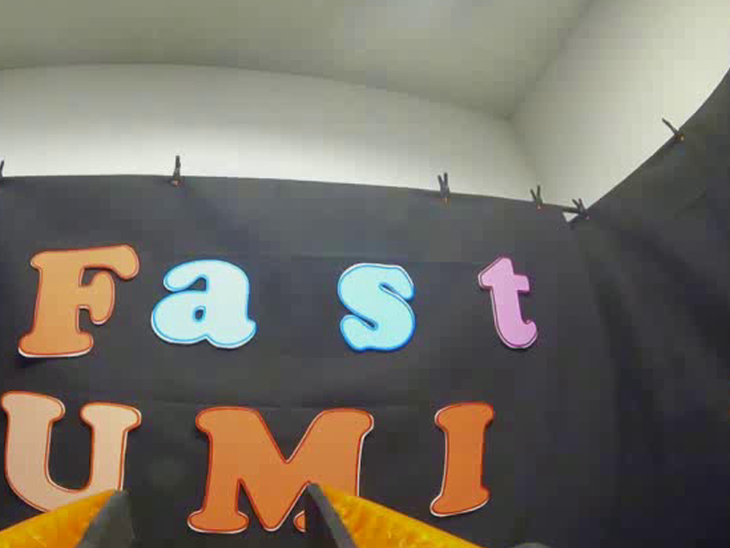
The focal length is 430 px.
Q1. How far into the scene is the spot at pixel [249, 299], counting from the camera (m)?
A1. ~0.909 m

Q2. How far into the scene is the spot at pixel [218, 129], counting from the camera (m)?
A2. ~2.039 m

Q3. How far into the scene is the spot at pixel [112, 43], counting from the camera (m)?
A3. ~1.979 m

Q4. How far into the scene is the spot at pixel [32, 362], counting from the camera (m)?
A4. ~0.696 m

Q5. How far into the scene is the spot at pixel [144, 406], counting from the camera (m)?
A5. ~0.736 m

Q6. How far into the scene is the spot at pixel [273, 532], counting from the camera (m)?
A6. ~0.692 m

